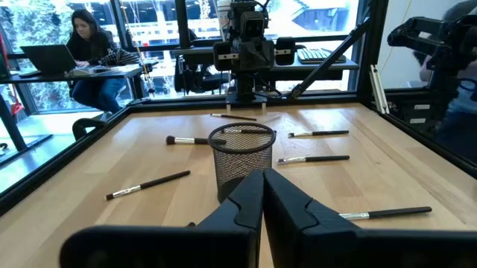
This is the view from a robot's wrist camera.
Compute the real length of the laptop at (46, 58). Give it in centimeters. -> 37.0 centimeters
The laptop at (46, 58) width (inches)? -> 10.1 inches
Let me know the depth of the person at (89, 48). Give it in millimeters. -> 2622 millimeters
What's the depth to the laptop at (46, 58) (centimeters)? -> 205.2 centimeters
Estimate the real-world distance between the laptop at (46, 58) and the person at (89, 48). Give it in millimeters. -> 640 millimeters
